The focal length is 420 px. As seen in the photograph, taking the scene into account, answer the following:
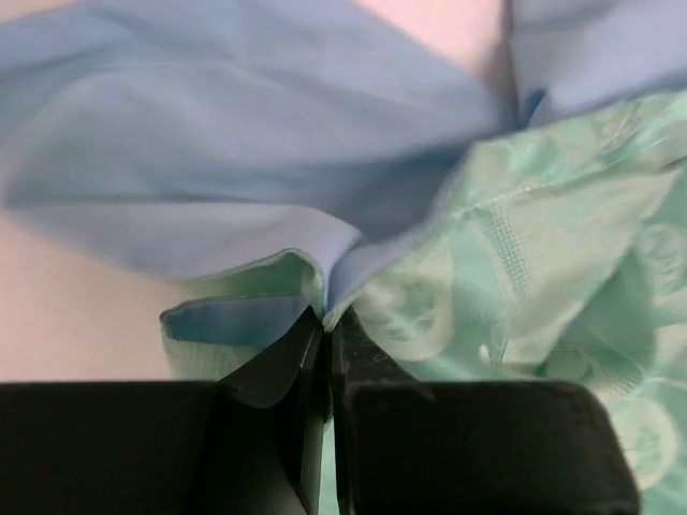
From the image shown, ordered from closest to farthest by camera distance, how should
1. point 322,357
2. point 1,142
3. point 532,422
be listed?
point 532,422
point 322,357
point 1,142

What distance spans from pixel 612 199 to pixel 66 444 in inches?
9.00

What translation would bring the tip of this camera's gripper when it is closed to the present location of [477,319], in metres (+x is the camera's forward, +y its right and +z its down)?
(0.044, 0.066, 0.009)

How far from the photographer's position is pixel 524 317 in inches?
8.08

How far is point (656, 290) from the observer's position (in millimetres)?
224

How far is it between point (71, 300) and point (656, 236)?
0.295 metres

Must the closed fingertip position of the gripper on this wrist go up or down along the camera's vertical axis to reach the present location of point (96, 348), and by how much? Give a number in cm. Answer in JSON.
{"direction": "down", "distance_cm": 2.5}

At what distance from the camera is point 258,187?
19.4 cm

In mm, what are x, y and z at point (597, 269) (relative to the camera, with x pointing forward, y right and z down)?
(210, 126, 3)

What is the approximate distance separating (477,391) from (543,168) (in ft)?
0.575

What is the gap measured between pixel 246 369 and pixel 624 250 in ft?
0.678

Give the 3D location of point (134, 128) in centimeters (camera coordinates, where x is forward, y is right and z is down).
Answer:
(17.8, -9.1, -5.8)

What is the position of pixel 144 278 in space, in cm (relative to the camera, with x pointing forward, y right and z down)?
(19.5, -9.4, 0.7)

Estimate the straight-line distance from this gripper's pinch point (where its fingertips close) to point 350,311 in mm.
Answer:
20

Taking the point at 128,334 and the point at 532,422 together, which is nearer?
the point at 532,422

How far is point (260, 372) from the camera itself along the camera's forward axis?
0.275 feet

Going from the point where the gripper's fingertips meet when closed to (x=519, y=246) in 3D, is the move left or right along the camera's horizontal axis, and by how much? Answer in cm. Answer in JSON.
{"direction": "right", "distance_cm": 8.5}

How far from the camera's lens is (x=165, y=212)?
0.622 feet

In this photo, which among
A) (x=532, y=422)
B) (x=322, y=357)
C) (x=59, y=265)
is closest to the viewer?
(x=532, y=422)

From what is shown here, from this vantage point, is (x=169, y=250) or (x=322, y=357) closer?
(x=322, y=357)

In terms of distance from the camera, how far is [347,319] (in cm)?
12.2

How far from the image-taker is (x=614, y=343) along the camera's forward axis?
0.232 m

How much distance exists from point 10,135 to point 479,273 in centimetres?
20.8

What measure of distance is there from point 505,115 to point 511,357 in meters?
0.121

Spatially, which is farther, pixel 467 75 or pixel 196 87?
pixel 467 75

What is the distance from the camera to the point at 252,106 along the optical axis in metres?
0.186

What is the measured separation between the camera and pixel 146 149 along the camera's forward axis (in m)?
0.181
